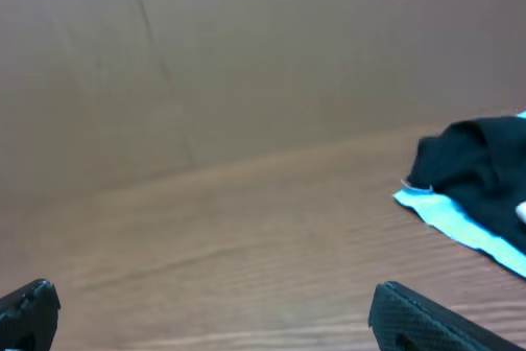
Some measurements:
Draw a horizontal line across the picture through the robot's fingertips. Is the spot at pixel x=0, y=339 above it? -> no
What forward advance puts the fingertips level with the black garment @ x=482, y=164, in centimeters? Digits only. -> 25.5
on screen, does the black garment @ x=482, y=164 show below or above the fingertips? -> above
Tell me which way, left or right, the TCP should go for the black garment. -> right
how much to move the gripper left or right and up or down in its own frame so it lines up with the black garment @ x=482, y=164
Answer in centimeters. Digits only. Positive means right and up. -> (28.0, -6.5)
